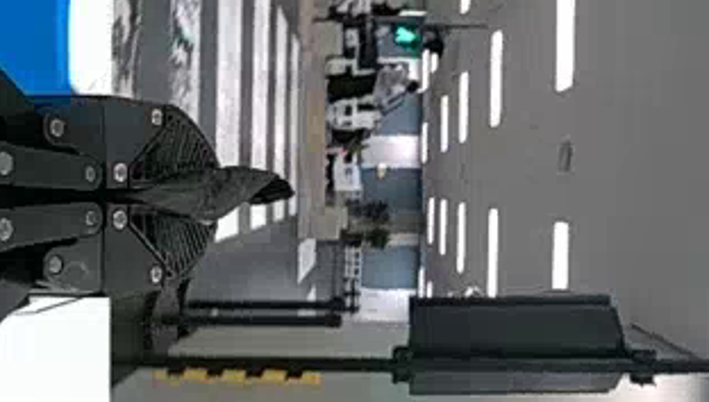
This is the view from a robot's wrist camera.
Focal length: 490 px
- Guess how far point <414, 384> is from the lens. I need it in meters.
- 1.590 m
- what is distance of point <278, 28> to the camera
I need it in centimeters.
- 498.2 cm
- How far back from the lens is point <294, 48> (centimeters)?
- 581.2 cm
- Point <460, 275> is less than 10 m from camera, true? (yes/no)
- yes
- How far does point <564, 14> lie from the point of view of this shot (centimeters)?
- 408.0 cm
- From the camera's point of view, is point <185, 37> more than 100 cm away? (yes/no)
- yes
